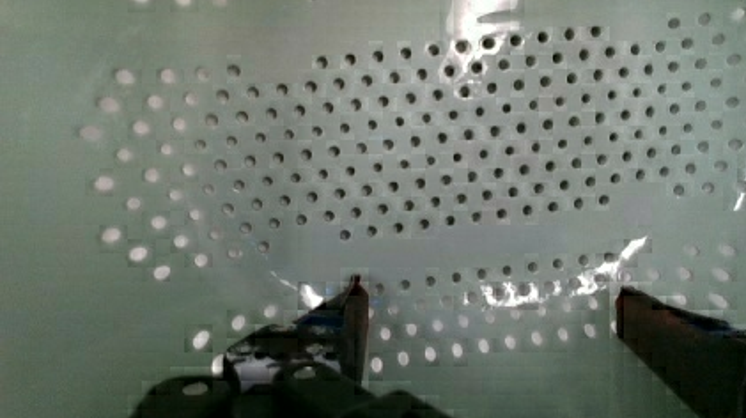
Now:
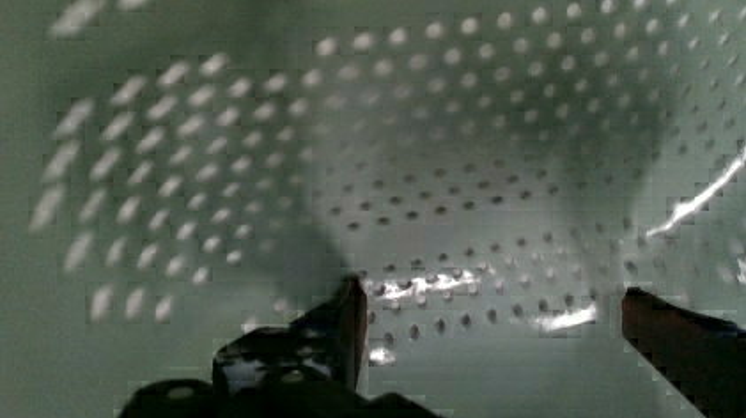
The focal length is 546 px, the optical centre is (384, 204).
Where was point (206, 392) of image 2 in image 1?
on the gripper
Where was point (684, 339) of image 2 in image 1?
on the gripper
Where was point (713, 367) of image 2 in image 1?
on the gripper
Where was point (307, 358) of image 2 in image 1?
on the gripper
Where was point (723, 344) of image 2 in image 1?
on the gripper
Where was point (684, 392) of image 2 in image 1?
on the gripper
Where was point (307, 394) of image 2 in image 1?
on the gripper
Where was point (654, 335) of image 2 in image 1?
on the gripper
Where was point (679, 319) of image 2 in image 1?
on the gripper
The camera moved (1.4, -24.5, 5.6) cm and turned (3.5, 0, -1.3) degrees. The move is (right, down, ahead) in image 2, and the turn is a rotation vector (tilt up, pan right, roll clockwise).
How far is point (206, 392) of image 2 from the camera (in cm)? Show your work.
Match in image 1: it moves with the camera, so can't triangulate
Estimated depth ≈ 9.6 cm
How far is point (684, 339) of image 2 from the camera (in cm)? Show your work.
Match in image 1: it moves with the camera, so can't triangulate
Estimated depth ≈ 13.9 cm
